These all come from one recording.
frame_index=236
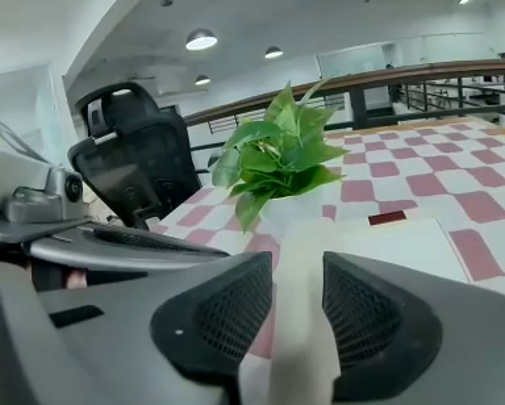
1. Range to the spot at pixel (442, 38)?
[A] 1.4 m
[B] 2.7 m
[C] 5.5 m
B
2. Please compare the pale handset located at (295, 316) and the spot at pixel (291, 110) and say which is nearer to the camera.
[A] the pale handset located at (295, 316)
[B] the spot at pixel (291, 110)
A
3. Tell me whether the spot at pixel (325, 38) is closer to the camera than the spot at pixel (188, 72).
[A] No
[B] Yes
B
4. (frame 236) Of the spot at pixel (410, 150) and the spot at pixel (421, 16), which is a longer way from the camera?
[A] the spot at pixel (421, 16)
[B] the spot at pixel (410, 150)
A
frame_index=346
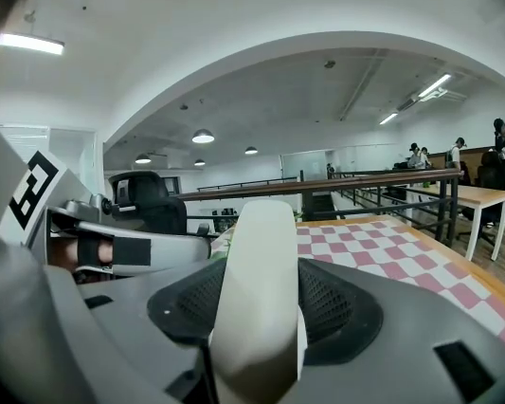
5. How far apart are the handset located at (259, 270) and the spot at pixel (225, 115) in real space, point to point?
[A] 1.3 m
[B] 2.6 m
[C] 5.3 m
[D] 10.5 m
C
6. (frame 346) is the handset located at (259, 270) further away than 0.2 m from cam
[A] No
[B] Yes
A
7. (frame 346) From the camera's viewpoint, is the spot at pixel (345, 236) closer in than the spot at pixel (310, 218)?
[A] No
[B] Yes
B
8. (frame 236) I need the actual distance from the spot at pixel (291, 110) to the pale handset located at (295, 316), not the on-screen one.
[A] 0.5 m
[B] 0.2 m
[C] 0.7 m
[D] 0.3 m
B
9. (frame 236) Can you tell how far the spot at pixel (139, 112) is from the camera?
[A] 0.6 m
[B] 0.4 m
A
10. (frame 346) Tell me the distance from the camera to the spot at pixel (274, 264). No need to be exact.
0.1 m.
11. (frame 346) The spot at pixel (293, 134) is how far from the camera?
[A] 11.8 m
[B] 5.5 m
B
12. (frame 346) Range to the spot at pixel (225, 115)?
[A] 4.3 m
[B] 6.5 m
A
